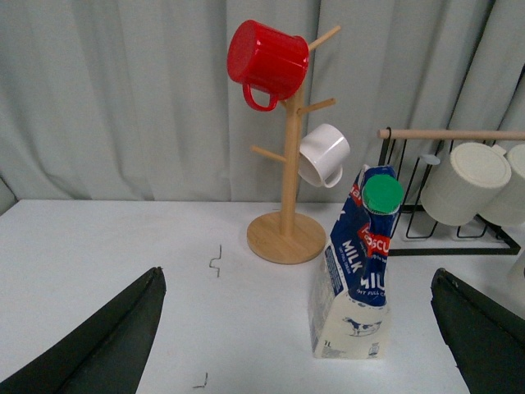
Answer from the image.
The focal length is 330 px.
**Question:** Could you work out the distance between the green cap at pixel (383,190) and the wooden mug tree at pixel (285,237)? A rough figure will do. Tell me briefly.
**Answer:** Approximately 27 centimeters.

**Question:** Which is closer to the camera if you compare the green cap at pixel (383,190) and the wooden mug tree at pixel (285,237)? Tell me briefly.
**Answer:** The green cap, I think.

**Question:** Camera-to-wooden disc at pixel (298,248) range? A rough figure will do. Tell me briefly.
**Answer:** Around 49 centimeters.

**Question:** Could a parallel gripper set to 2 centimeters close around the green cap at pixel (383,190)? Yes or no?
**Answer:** No

